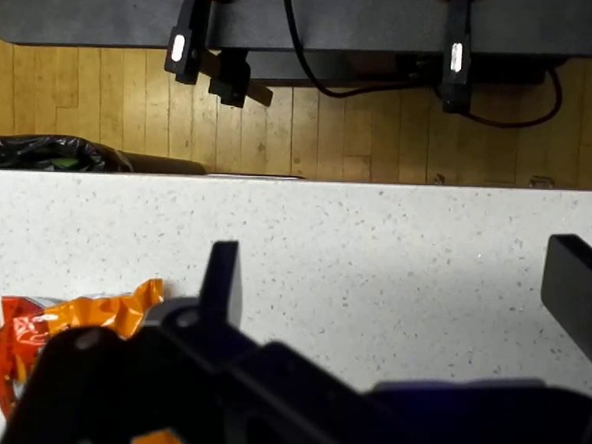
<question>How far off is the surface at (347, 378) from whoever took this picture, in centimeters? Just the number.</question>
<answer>37.2</answer>
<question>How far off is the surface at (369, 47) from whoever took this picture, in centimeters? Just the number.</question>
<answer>41.0</answer>
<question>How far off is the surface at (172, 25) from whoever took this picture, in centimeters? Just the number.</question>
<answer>43.4</answer>
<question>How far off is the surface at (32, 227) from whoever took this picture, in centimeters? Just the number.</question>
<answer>40.8</answer>
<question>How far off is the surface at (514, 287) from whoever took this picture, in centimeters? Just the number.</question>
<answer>34.5</answer>
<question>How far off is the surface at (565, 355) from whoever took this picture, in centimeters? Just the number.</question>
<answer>34.3</answer>
